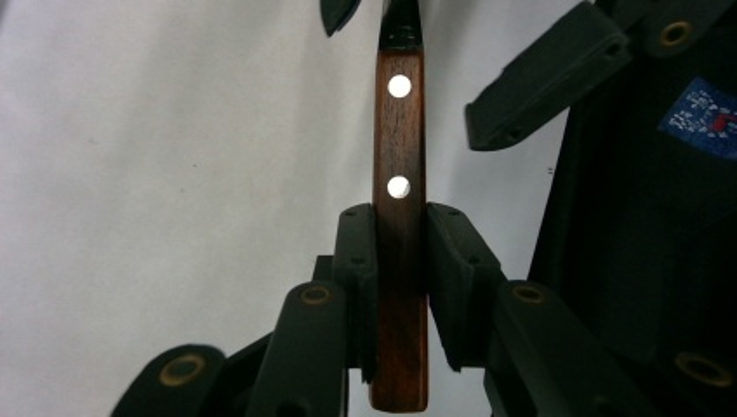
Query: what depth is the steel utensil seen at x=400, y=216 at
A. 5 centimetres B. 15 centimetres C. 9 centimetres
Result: C. 9 centimetres
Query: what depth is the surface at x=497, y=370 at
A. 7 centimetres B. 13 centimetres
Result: A. 7 centimetres
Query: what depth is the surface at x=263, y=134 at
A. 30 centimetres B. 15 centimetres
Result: B. 15 centimetres
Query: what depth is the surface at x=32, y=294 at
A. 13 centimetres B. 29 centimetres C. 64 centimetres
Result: A. 13 centimetres
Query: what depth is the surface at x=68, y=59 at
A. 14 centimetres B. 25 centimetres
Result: A. 14 centimetres
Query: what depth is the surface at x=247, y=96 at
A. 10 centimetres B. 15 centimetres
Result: B. 15 centimetres
